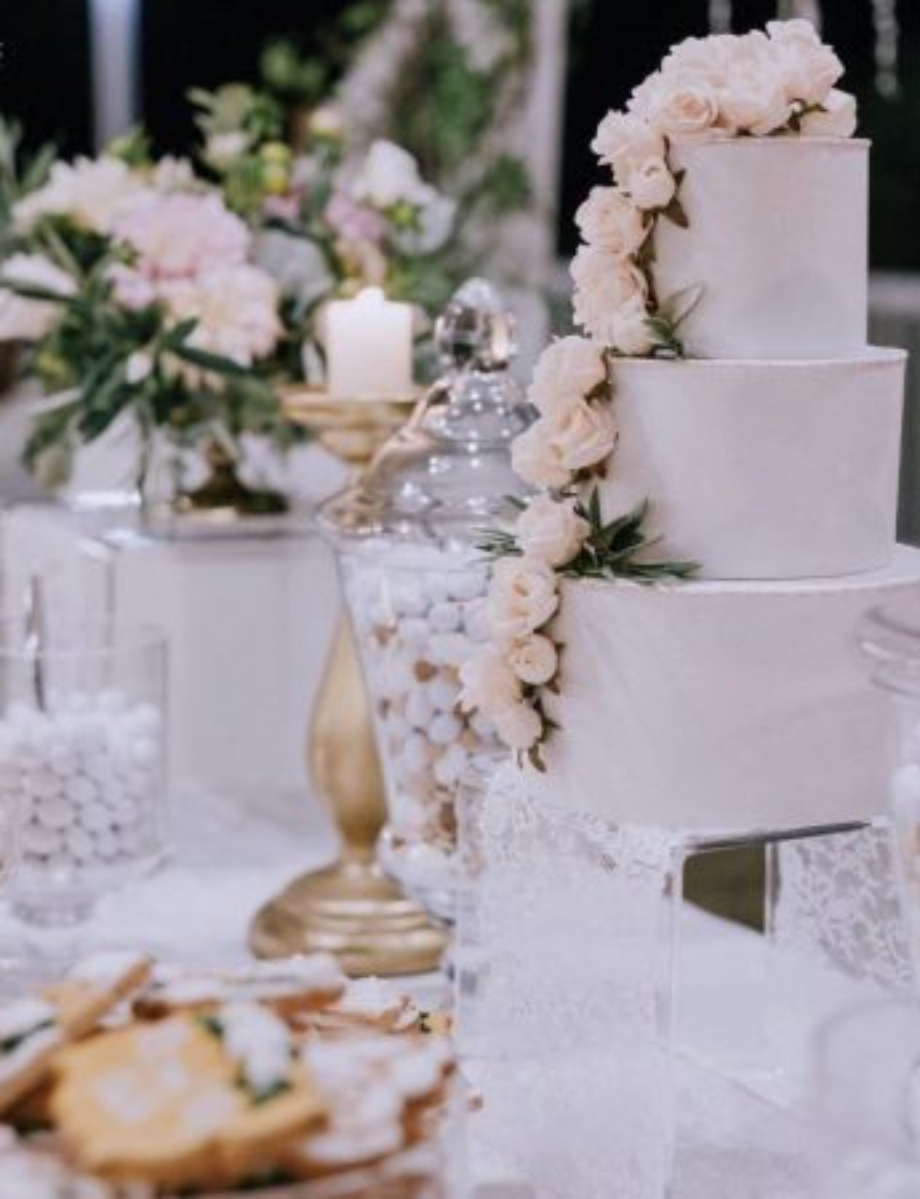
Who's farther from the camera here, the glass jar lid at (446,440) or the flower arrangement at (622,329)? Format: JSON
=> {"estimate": "glass jar lid"}
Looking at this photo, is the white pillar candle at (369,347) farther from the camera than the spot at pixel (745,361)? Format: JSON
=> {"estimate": true}
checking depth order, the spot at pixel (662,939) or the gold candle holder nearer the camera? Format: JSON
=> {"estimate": "spot at pixel (662,939)"}
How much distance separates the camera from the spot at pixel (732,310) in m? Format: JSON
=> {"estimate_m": 1.93}
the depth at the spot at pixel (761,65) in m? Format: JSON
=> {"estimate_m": 1.93}
